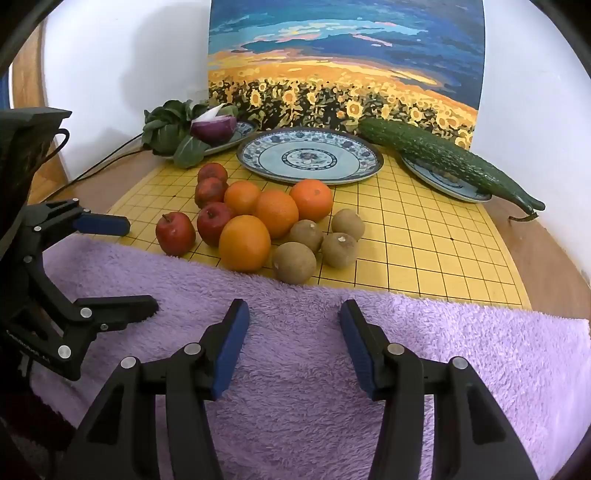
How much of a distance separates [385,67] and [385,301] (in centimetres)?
35.1

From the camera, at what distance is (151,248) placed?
0.16 meters

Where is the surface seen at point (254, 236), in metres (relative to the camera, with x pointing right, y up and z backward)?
(-0.025, 0.006, -0.134)

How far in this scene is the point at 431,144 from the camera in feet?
0.76

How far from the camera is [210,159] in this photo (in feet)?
0.92

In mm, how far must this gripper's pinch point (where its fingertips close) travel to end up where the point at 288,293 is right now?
11

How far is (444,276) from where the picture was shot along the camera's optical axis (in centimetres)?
14.9

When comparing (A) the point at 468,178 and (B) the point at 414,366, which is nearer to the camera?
(B) the point at 414,366

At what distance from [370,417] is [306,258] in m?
0.09

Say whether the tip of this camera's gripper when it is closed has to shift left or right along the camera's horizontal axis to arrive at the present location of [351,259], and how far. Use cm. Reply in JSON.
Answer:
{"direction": "right", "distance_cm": 3.4}

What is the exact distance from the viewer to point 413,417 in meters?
0.04

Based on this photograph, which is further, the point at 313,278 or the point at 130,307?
the point at 313,278

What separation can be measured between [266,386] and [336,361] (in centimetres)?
3.7

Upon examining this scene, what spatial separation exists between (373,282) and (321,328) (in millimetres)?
53

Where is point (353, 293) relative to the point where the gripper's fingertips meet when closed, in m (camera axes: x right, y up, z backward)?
(0.033, 0.008, -0.003)

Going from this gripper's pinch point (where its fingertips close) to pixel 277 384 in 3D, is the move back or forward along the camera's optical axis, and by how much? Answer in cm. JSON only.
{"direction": "back", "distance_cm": 3.5}

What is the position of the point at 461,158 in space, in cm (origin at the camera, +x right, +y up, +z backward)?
(21.0, 11.2, -21.7)

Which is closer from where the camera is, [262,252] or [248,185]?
[262,252]

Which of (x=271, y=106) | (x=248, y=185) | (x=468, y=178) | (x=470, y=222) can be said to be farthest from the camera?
(x=271, y=106)

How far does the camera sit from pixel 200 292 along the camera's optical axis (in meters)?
0.13

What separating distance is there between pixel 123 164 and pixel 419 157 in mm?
489

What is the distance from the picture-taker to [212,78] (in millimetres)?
325

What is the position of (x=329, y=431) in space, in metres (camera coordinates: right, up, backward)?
(0.015, -0.083, -0.077)

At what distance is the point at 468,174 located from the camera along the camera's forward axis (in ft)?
0.72

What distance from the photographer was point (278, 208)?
0.499 ft

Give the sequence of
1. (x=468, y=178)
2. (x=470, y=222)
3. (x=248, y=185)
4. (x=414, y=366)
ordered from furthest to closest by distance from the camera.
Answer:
(x=468, y=178)
(x=470, y=222)
(x=248, y=185)
(x=414, y=366)

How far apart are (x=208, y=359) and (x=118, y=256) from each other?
0.489ft
